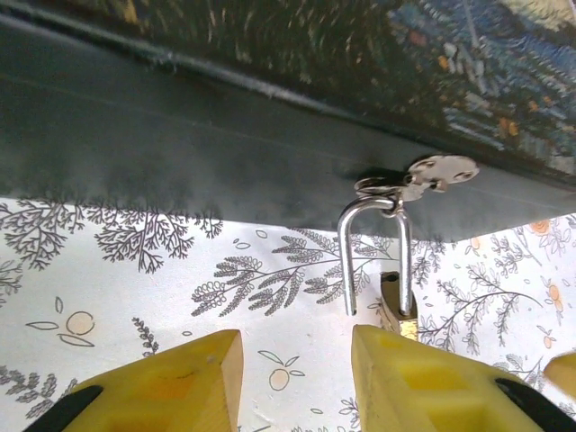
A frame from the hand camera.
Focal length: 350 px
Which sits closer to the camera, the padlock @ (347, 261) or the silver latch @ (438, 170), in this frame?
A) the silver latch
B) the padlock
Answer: A
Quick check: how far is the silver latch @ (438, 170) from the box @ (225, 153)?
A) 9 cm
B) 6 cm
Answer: B
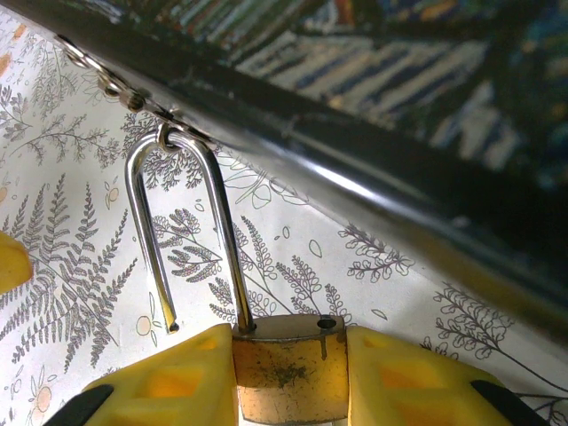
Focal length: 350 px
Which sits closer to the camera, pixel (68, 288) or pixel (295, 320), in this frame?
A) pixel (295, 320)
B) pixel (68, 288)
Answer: A
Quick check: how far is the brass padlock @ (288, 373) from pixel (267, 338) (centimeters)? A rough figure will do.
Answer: 1 cm.
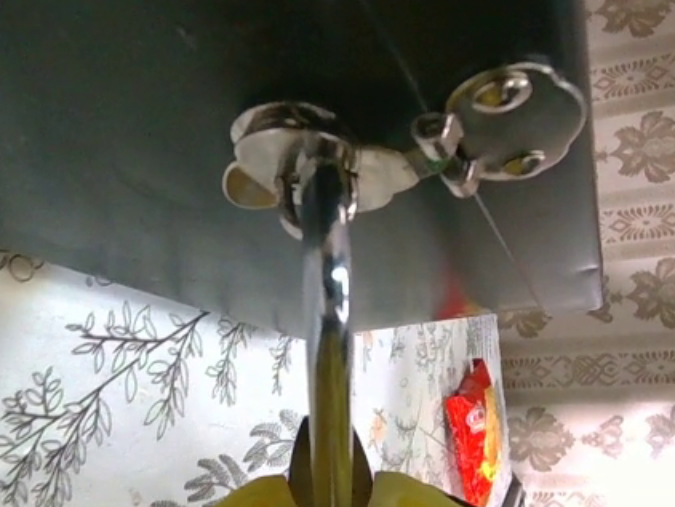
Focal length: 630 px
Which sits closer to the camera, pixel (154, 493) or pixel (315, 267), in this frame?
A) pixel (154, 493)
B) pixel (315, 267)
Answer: B
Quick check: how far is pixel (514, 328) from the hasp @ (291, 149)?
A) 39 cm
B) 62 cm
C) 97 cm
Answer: B
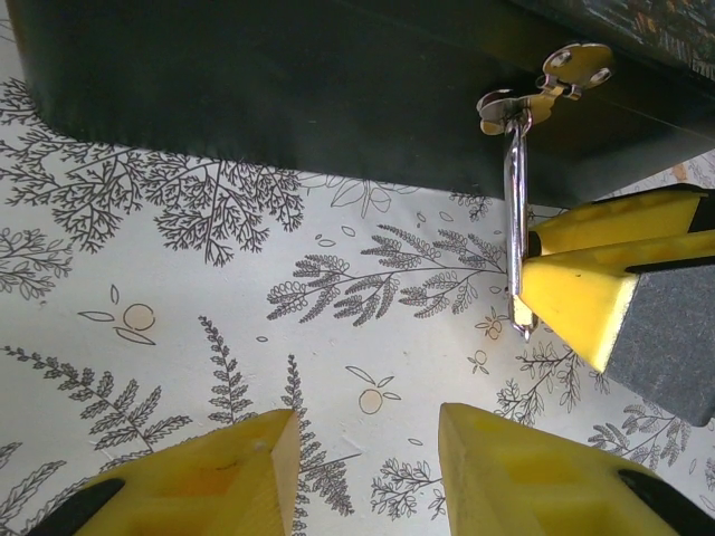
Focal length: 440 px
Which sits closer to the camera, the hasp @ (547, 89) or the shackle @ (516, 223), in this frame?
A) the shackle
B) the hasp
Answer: B
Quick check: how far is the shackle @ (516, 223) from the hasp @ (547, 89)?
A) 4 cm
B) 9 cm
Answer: A
